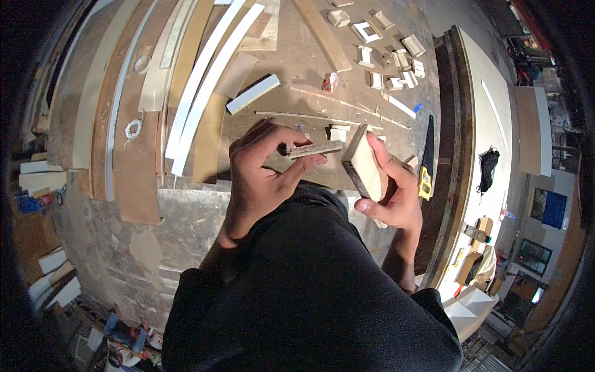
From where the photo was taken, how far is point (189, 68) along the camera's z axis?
0.479m

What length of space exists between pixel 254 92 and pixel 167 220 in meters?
1.148

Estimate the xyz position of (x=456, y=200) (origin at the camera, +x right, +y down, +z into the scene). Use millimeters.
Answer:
(1041, 104, 974)

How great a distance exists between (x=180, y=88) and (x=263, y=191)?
56.9 centimetres

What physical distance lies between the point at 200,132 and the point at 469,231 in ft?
5.536

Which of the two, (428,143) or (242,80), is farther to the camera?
(428,143)

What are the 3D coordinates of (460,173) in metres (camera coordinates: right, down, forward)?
(1.074, -0.082, 0.965)

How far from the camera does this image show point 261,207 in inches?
8.58

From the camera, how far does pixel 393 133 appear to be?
68.7 cm

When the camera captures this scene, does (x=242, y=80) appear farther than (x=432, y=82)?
No

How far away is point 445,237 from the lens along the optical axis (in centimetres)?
102.1

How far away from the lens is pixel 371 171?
228mm

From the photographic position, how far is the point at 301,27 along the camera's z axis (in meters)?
0.558

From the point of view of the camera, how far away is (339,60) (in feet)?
1.948

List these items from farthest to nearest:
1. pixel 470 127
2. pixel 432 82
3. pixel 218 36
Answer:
pixel 470 127
pixel 432 82
pixel 218 36

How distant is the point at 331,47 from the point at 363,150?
60.6 centimetres

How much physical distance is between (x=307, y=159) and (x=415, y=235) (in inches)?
8.56

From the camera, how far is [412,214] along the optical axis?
0.794 feet

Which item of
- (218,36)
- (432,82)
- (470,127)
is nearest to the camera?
(218,36)

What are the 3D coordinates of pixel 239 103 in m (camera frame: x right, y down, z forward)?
(-0.203, -0.267, 0.566)

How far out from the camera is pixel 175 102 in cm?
49.5

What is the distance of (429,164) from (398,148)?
21.2cm
